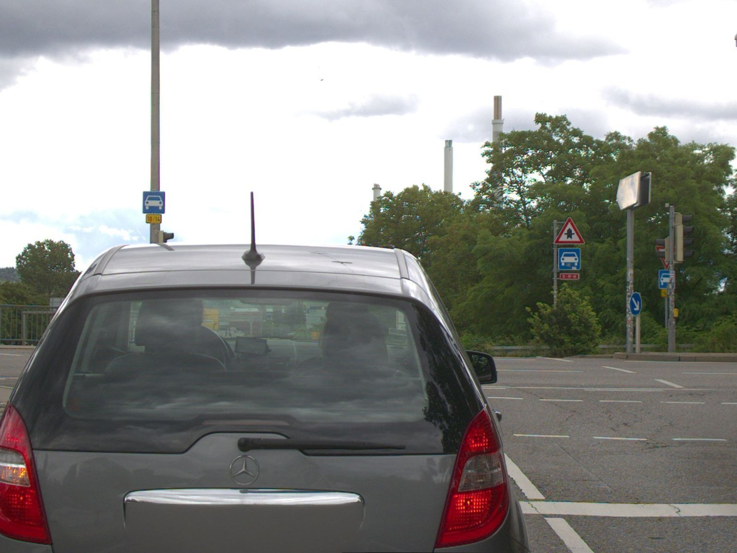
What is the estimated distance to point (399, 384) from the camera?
4.52 metres

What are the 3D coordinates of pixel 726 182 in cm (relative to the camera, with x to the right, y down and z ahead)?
(1279, -335, 5658)

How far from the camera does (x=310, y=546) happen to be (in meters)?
4.46

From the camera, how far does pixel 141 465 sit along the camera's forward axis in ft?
14.7

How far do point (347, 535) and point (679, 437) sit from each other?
10525 mm

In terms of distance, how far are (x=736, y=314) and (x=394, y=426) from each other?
47973 millimetres

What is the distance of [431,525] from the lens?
443cm

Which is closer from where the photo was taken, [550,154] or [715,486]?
[715,486]

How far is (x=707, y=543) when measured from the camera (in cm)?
889

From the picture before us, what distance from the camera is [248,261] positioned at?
4799 mm

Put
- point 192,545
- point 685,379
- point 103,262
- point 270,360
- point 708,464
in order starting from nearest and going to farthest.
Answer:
point 192,545
point 103,262
point 270,360
point 708,464
point 685,379

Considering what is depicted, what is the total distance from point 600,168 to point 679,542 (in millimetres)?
61894

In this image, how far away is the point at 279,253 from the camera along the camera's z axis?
5.29 metres

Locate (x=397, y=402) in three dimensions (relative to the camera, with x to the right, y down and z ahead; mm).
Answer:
(81, 357, 4496)

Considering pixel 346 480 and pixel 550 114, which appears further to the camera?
pixel 550 114

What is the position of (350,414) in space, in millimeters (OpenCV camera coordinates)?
(-51, 390, 4505)

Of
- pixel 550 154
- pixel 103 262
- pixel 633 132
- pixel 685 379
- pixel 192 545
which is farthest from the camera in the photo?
pixel 550 154

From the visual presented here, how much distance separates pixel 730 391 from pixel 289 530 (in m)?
16.3

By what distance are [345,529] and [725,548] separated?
15.4ft

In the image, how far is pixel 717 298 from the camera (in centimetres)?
5252

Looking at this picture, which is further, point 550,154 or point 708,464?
point 550,154

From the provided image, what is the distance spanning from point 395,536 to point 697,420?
483 inches

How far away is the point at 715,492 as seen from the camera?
10891 mm
